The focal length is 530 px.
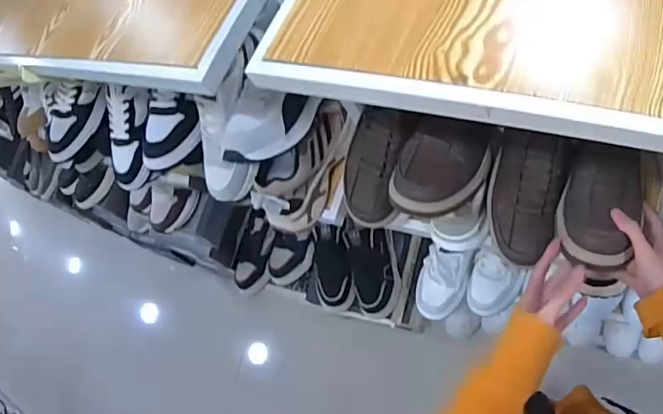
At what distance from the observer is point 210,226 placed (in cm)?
121.7

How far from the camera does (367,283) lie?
3.713 ft

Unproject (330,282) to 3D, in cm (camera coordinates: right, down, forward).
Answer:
(-0.5, 16.5, 116.4)

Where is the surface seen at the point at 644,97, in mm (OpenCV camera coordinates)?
(239, -83, 348)

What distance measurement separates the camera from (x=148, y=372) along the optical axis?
2.74 metres

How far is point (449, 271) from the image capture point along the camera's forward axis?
100.3 centimetres

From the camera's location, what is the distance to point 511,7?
16.71 inches

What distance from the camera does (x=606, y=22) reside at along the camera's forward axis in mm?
381

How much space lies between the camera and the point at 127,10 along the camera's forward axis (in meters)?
0.65

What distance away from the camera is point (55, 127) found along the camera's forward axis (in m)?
0.92

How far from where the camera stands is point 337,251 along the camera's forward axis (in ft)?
3.75

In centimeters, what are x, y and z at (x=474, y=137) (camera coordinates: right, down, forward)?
(17.8, -8.7, 63.5)
